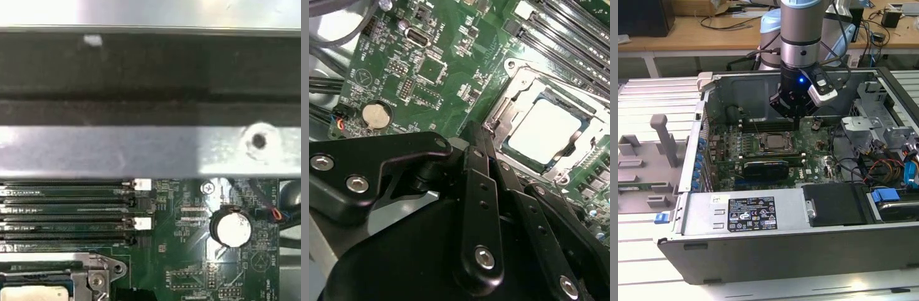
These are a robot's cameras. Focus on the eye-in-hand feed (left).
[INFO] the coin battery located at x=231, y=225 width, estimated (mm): 24
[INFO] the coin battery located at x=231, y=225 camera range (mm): 191
